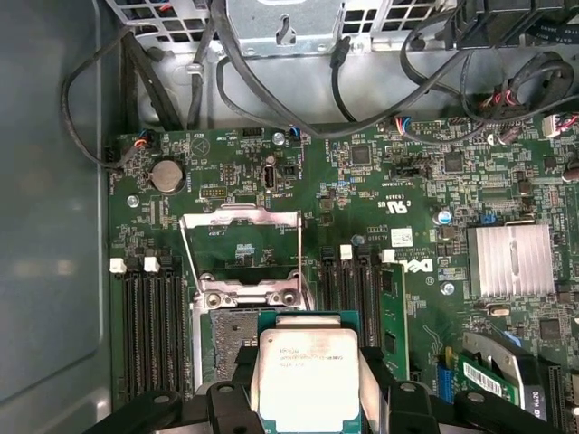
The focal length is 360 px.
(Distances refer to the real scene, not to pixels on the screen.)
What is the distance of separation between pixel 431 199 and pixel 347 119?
7.4 centimetres

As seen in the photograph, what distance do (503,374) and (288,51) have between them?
0.573 ft

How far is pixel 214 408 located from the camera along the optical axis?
9.7cm

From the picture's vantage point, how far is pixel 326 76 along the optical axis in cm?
24.2

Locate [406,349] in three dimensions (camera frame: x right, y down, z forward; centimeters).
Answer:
(6.2, 6.7, 18.6)

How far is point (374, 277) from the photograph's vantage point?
0.708 ft

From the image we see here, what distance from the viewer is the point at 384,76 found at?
24.3 centimetres

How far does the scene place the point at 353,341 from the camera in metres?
0.156

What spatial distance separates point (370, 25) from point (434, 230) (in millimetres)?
137

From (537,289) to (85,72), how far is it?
29.7 cm

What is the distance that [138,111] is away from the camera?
0.248m

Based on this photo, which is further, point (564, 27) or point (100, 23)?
point (100, 23)

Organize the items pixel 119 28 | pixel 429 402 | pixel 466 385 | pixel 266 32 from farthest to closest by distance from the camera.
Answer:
pixel 119 28 → pixel 466 385 → pixel 266 32 → pixel 429 402

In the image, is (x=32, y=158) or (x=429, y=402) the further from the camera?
(x=32, y=158)

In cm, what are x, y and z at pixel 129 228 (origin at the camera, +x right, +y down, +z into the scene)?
(-10.0, 0.5, 22.8)

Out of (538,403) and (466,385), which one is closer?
(538,403)

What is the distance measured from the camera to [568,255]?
220mm

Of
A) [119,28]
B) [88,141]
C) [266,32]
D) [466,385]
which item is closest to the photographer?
[266,32]

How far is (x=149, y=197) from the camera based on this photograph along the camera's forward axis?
0.229 meters

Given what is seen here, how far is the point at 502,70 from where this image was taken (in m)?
0.213

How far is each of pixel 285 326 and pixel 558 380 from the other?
0.177 metres

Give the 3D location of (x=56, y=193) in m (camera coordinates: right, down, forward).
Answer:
(-0.119, -0.014, 0.184)

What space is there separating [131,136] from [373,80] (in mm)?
165
